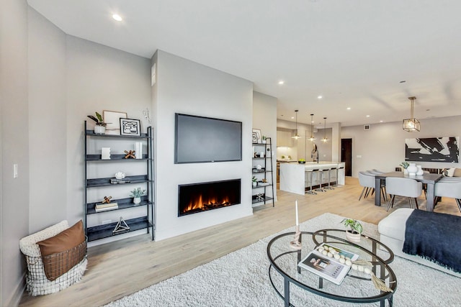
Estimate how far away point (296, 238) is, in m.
1.812
